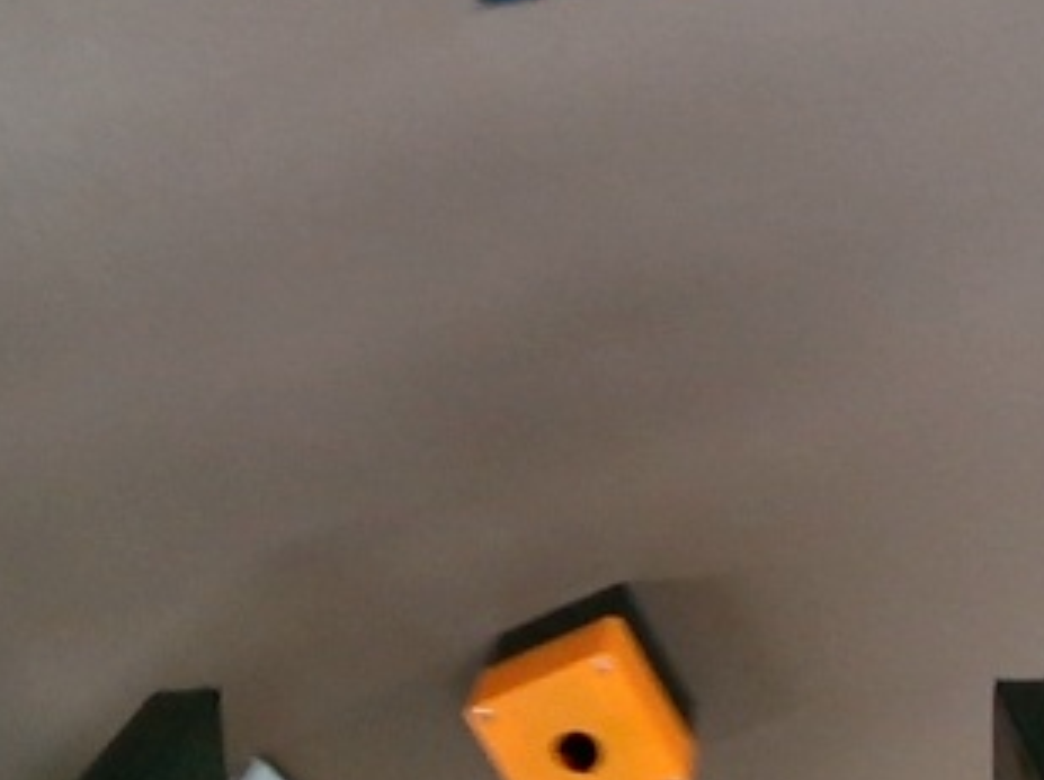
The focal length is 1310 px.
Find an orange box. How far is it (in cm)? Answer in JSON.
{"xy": [579, 714], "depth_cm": 57.4}
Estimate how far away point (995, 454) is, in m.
0.598
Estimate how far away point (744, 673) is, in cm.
63.4
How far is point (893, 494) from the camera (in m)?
0.607
